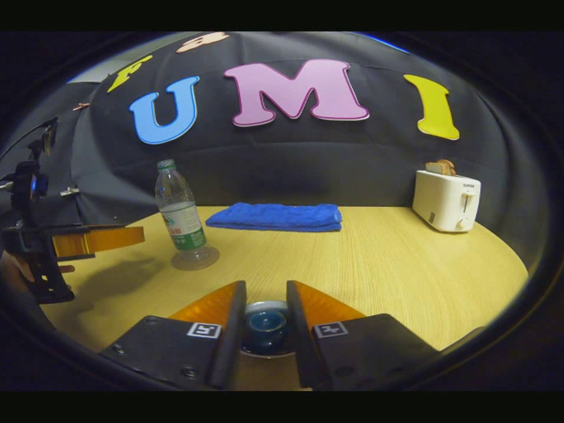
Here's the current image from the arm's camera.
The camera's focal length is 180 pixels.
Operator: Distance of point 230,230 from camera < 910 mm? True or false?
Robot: True
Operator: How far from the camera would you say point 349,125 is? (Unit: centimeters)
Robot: I'd estimate 40.1 cm.
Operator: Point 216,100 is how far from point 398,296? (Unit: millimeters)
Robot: The distance is about 659 mm.
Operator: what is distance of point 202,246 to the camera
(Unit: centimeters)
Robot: The camera is 29.9 cm from point 202,246.
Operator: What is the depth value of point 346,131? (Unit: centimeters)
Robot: Somewhere near 41.4 cm.
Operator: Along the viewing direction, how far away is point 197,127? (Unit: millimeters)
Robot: Roughly 450 mm from the viewpoint.
